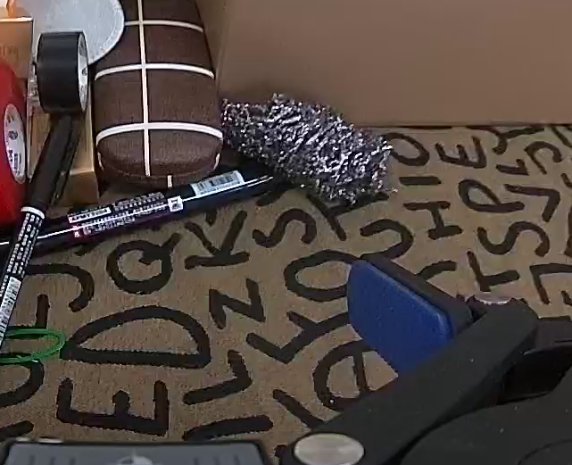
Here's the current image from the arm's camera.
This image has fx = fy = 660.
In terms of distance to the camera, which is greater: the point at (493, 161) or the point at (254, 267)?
My answer is the point at (493, 161).
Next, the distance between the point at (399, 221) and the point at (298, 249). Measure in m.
Looks like 0.060m.
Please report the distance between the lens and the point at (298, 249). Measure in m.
Approximately 0.322m.
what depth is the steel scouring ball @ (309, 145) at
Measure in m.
Maybe 0.317m.
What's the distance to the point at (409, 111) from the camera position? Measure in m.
The point at (409, 111) sits about 0.383m away.
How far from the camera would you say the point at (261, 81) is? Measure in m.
Looks like 0.343m.
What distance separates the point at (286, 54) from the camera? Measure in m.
It's 0.330m away.
